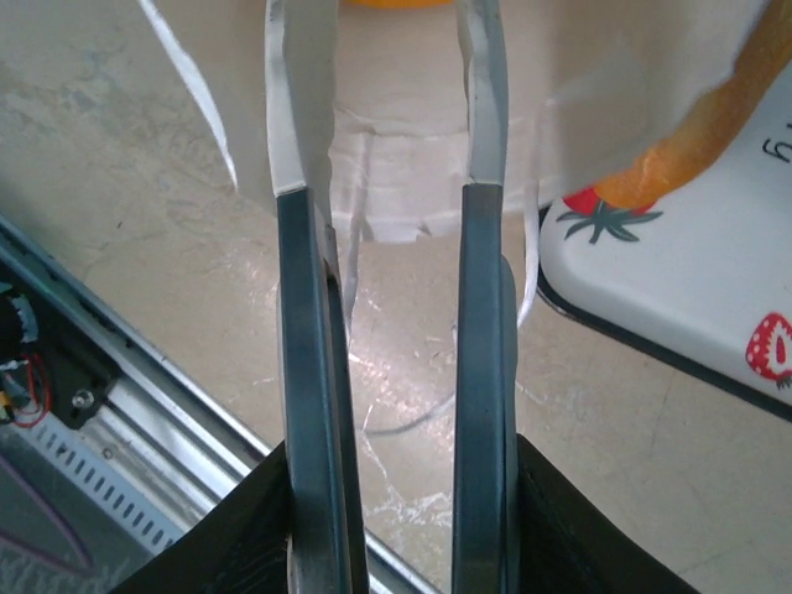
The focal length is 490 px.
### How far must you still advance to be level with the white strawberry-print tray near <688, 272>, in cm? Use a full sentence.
The approach depth from the fingertips to the white strawberry-print tray near <688, 272> is about 18.5cm.

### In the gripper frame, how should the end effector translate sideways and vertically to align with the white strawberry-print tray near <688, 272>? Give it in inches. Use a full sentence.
Aligning the claw with the white strawberry-print tray near <688, 272> in the end effector's frame takes 6.5in to the right and 1.8in down.

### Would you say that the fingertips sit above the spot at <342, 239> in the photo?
No.

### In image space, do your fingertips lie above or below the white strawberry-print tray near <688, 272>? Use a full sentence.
In the shot, the fingertips are below the white strawberry-print tray near <688, 272>.

